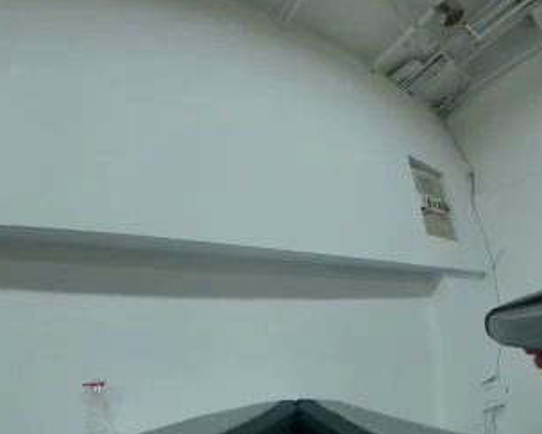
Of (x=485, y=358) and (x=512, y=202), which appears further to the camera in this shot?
(x=512, y=202)

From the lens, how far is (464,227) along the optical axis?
167.8cm

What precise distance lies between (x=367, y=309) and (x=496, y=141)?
1.914 m

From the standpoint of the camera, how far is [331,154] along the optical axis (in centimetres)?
125.0

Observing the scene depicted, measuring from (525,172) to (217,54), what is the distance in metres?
2.227

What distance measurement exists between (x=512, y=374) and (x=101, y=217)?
8.218 ft

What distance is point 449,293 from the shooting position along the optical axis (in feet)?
4.818

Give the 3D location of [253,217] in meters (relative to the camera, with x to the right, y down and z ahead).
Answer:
(-0.061, -0.001, 0.924)

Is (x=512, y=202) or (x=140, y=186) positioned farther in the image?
(x=512, y=202)

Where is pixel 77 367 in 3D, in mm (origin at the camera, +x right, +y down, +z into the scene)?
(-587, 411, 634)

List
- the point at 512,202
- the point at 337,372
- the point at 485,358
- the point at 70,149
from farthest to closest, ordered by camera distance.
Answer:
the point at 512,202 > the point at 485,358 > the point at 337,372 > the point at 70,149

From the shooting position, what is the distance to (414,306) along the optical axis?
4.376ft

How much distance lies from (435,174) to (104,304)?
2072 mm

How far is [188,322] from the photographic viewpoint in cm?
83.3

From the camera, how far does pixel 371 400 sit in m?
0.980

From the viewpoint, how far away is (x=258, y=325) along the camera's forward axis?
3.034 ft

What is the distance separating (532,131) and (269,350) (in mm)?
2475

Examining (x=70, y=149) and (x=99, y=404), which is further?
(x=70, y=149)

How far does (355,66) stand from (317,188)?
47.55 inches

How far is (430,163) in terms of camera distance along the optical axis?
1751 mm

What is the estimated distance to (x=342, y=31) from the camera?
1700mm

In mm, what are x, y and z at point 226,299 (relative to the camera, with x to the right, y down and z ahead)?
(-162, 287, 920)

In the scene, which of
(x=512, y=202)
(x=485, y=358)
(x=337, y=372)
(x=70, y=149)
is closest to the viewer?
(x=70, y=149)
